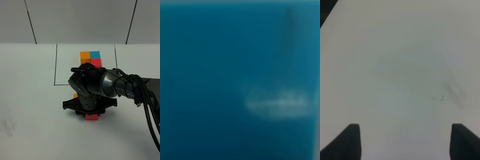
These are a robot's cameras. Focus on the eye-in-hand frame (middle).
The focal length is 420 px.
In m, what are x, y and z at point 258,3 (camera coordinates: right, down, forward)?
(0.004, -0.015, 0.084)

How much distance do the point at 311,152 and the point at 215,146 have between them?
2.1cm

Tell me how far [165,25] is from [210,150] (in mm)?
28

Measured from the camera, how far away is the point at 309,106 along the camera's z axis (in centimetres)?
9.0

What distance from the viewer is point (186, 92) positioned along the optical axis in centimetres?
8.5

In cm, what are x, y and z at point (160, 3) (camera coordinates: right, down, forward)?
(-1.5, -1.5, 8.1)

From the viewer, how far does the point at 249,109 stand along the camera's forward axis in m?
0.088

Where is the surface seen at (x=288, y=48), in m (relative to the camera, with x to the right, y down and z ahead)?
(0.010, -0.006, 0.087)

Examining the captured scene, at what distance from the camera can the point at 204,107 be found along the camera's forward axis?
86 millimetres

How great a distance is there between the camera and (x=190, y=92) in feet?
0.279

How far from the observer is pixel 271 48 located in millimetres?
86

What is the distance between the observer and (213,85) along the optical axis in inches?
3.37

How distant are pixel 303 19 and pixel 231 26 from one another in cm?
1.5

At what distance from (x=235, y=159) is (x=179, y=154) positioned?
0.47 inches

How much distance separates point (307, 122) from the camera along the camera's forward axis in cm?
9.1

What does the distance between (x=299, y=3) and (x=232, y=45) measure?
0.61 inches

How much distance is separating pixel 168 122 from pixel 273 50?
2.6 cm

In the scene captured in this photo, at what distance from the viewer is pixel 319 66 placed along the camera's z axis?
0.293 ft
